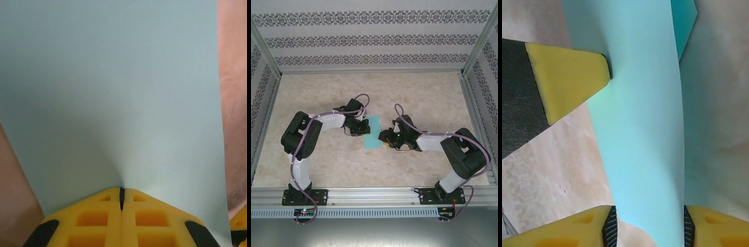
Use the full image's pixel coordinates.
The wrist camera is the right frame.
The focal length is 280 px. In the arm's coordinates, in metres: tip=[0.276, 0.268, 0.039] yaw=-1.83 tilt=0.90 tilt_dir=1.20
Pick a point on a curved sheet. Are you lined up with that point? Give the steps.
Curved sheet: at (633, 96)
Where the gripper would land, going straight down: (705, 186)
Offset right in the image ≈ -0.043 m
Offset up in the image ≈ 0.028 m
Image right, in the arm's axes = (cos(yaw), sin(yaw)) = (cos(-1.83), sin(-1.83)) = (-0.256, -0.967)
Image up, in the arm's axes = (-sin(yaw), cos(yaw)) = (0.967, -0.256)
Move = offset right × image right + offset up × image up = -0.043 × (-0.256, -0.967) + 0.028 × (0.967, -0.256) = (0.038, 0.034) m
New position = tip + move = (0.276, 0.268) + (0.038, 0.034) = (0.314, 0.302) m
Length of the move = √(0.038² + 0.034²) = 0.051 m
Lined up (within 0.02 m)? 0.051 ≥ 0.02, so no
